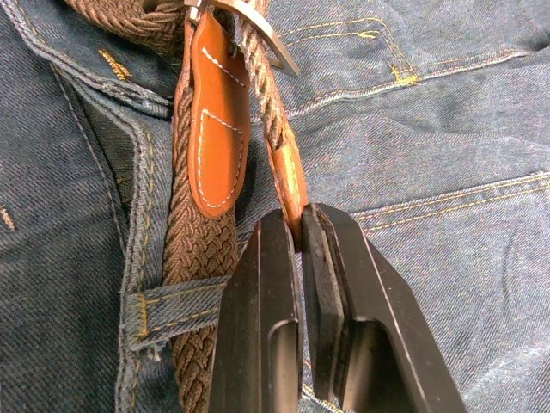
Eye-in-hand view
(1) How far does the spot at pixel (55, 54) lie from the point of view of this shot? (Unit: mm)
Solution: 111 millimetres
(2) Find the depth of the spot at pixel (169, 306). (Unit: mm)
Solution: 88 millimetres
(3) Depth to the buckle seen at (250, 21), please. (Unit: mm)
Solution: 96 millimetres
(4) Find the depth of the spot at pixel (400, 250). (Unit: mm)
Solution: 150 millimetres
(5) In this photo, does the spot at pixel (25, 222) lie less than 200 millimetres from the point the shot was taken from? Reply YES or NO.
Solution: YES
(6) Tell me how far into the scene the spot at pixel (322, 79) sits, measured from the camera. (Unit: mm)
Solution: 162 millimetres
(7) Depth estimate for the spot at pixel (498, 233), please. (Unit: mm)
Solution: 167 millimetres
